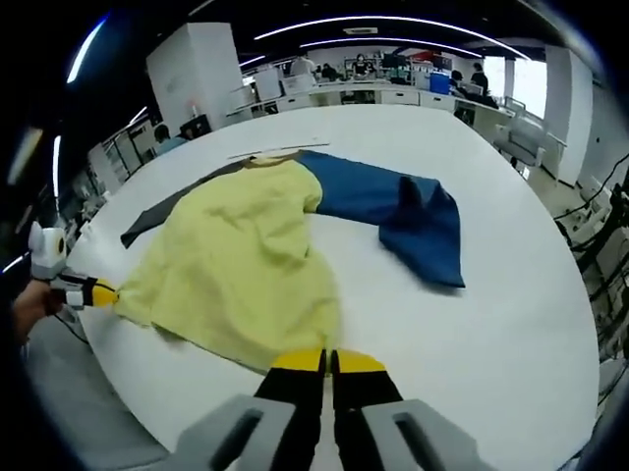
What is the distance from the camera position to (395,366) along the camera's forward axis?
129 mm

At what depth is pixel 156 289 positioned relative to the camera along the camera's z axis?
0.18m

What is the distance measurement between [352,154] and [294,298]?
32.0cm

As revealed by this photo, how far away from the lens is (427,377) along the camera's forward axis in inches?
4.64

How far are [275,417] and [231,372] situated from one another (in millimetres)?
119

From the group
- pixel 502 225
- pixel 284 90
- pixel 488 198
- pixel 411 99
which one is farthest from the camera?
pixel 284 90

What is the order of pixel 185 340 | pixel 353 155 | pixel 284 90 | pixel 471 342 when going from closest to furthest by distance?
pixel 471 342 < pixel 185 340 < pixel 353 155 < pixel 284 90

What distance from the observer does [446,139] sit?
0.41m

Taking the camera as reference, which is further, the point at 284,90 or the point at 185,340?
the point at 284,90

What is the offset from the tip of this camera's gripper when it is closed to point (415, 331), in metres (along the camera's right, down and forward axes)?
(0.060, 0.007, 0.017)

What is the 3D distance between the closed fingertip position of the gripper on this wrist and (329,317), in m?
0.02

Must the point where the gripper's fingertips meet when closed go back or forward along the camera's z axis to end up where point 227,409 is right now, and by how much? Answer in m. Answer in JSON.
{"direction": "back", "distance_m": 0.079}

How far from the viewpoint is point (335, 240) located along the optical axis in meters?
0.22

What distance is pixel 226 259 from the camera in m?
0.19

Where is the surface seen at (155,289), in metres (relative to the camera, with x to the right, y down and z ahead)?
(-0.197, 0.045, 0.180)

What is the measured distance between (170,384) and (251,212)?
222 mm

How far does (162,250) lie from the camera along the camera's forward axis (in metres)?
0.22

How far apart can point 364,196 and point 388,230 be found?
2.79 inches

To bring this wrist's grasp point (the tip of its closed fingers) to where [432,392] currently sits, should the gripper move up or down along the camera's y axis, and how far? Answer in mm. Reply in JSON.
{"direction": "down", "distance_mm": 47}

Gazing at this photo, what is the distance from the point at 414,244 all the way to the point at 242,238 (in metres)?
0.18

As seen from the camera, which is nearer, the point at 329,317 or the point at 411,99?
the point at 329,317

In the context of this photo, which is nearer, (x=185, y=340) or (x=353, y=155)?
(x=185, y=340)

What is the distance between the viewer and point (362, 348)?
143mm

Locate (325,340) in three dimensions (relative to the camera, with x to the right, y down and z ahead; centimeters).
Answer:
(0.1, 5.9, 12.9)

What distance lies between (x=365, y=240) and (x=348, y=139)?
33.3cm

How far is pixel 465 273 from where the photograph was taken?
0.17m

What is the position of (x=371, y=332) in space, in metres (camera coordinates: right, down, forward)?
(0.036, 0.063, 0.151)
